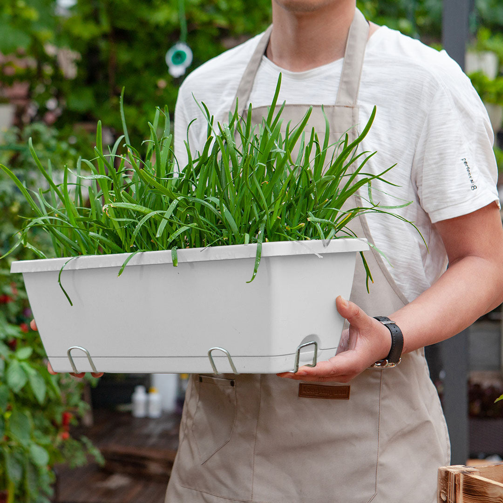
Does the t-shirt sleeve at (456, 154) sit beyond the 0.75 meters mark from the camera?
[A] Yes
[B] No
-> A
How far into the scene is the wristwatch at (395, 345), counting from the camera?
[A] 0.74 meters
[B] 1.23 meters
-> B
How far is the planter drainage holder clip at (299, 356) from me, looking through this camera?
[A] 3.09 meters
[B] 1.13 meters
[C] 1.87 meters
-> B
